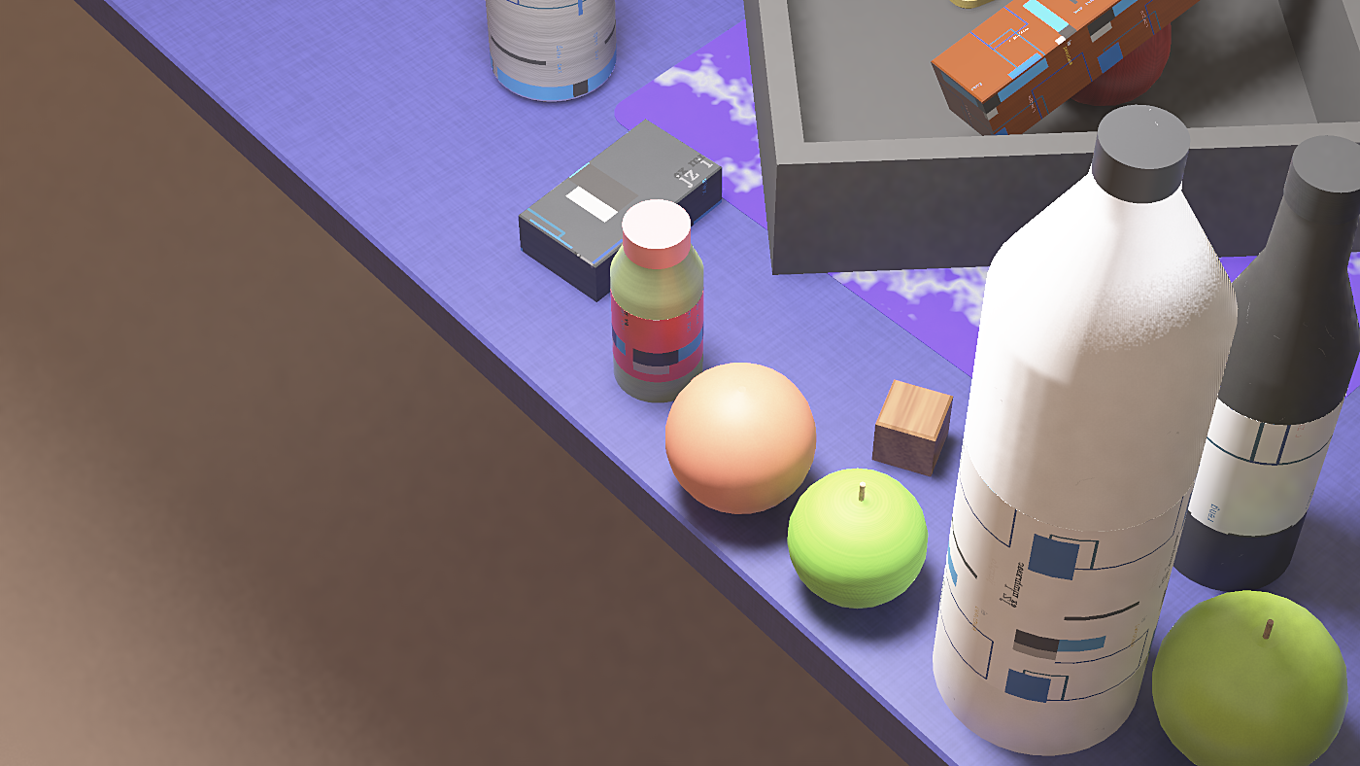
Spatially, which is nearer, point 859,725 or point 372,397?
point 859,725

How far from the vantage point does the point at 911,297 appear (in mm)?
1156

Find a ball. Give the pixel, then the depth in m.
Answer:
[740,437], 1.024 m

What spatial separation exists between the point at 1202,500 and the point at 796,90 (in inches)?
11.07

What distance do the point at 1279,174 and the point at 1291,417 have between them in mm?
214

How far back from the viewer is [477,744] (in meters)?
1.94

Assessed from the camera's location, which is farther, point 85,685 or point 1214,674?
point 85,685

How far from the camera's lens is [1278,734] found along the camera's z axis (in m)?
0.94

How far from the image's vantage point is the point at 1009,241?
0.85 metres

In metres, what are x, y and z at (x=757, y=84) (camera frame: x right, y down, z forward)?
(0.039, -0.151, 1.215)

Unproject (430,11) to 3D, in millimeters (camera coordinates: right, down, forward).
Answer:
(-134, -199, 1290)

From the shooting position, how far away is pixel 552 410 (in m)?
1.12

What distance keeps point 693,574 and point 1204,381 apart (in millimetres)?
1241

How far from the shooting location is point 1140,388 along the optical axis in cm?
81.4

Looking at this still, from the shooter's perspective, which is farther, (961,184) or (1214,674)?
(961,184)

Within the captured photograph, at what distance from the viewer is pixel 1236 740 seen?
3.083ft

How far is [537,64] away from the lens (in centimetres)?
122.0

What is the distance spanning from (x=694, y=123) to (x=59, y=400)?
1104 mm
